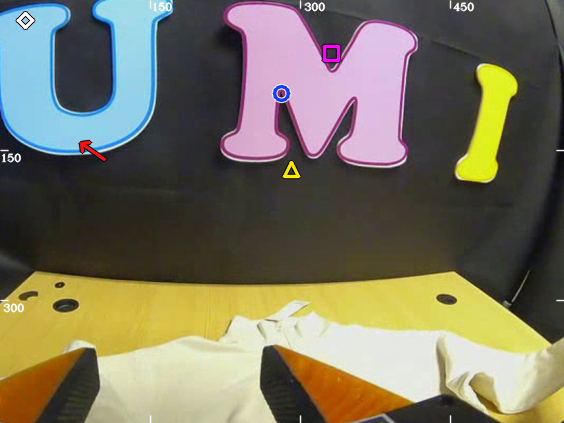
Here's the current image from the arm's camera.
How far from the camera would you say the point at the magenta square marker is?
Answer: 20.4 inches
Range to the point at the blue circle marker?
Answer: 20.9 inches
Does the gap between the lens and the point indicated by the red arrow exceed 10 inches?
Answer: yes
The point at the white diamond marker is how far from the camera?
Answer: 14.1 inches
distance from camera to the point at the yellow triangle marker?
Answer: 23.7 inches
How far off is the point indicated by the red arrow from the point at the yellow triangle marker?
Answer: 14.7 inches
